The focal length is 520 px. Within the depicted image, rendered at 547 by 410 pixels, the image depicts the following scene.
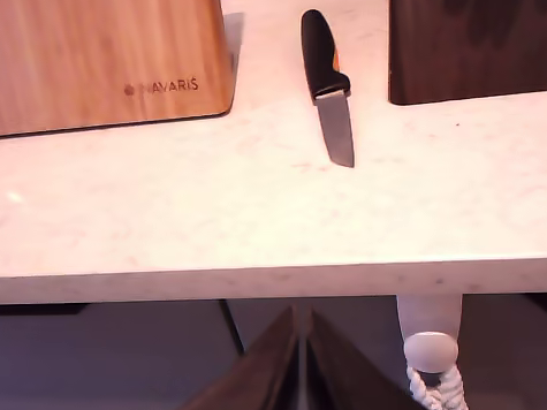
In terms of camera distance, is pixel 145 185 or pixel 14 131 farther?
pixel 14 131

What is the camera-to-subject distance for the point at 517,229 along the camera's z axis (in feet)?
0.65

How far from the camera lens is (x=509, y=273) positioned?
0.19 metres

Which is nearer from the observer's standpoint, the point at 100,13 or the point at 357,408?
the point at 357,408

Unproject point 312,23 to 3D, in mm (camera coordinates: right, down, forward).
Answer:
(27, -126, 365)

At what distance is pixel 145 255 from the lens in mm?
231

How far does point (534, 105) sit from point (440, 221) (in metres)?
0.10

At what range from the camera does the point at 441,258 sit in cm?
19.3

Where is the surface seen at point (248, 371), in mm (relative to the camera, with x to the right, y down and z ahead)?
(-5, 30, 96)

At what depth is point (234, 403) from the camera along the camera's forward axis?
85 millimetres

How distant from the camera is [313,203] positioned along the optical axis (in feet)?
0.78

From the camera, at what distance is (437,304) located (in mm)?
203

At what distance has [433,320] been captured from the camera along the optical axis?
0.21 metres

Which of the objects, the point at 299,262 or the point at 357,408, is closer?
the point at 357,408

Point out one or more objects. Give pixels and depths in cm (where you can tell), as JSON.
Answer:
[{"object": "small knife", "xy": [328, 85], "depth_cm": 30.9}, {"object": "block", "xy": [68, 28], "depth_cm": 32.7}, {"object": "dark sink", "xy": [516, 28]}]

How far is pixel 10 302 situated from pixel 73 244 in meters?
0.04

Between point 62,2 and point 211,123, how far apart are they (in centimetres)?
11.4

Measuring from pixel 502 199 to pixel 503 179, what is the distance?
0.01 m
